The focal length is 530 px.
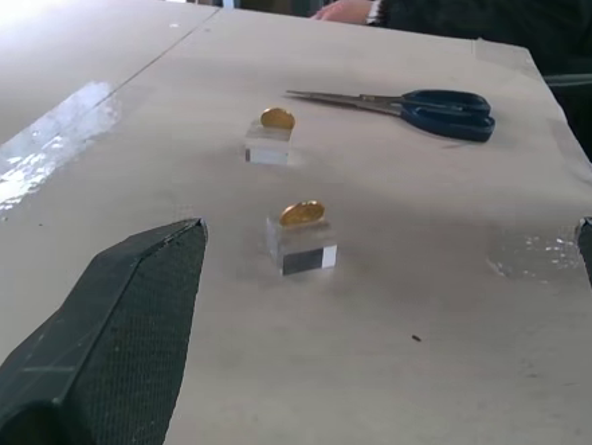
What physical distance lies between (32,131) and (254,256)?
7.82 inches

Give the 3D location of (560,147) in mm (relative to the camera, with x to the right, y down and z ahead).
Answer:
(206, -59, 396)

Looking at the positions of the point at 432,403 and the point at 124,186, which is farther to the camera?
the point at 124,186

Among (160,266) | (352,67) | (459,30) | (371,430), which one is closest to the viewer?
(160,266)

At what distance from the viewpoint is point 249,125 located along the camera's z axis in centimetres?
39.9

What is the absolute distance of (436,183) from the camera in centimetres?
34.5

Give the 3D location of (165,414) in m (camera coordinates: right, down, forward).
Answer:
(-0.019, 0.028, 0.081)

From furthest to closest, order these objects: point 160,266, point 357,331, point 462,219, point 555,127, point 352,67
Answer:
point 352,67
point 555,127
point 462,219
point 357,331
point 160,266

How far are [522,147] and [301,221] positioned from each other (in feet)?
0.72

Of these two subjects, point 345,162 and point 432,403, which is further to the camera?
point 345,162

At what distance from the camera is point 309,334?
233 millimetres

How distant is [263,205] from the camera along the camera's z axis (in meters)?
0.32

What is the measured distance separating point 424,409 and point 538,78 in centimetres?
46.1

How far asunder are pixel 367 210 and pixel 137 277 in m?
0.25

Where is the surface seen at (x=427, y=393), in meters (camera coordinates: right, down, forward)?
(0.052, 0.067, 0.209)

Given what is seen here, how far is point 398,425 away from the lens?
0.20 m

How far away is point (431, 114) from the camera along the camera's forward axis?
0.41 m

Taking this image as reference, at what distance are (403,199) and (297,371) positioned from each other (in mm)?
148

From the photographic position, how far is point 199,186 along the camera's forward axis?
328mm

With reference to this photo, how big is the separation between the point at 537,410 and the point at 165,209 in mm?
211

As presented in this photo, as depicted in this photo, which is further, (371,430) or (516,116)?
(516,116)

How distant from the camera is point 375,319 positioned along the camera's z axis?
0.794 ft

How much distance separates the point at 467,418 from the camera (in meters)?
0.20
